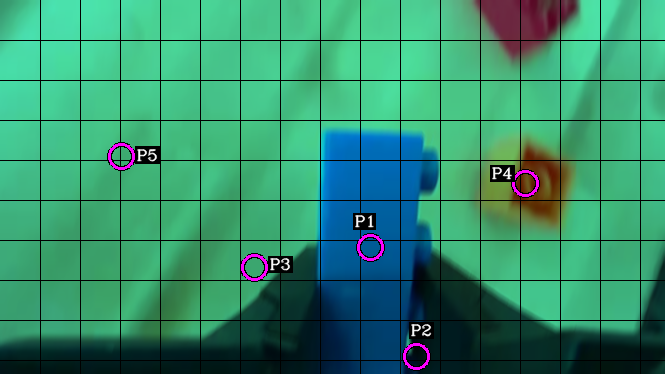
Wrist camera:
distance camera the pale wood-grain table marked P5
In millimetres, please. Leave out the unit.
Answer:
133
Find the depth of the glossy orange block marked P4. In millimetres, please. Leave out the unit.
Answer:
160
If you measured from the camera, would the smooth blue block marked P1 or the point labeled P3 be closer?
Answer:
smooth blue block marked P1
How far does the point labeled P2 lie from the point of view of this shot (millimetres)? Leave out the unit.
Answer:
84
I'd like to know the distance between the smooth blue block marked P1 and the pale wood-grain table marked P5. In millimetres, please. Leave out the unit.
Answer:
98
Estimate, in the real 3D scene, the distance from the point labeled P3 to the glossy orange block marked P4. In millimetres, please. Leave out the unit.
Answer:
114
